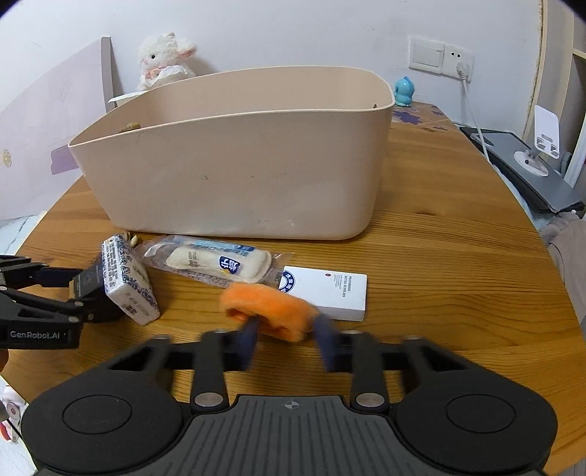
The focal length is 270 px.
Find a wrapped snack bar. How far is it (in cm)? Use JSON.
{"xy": [216, 260], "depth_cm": 19.9}
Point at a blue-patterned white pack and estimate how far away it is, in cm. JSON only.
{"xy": [128, 278], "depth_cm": 16.2}
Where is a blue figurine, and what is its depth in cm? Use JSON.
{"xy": [403, 92], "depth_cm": 48.4}
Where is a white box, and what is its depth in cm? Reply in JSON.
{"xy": [326, 293], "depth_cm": 18.2}
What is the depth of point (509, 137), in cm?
49.4
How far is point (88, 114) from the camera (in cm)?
55.2
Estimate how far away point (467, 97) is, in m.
0.505
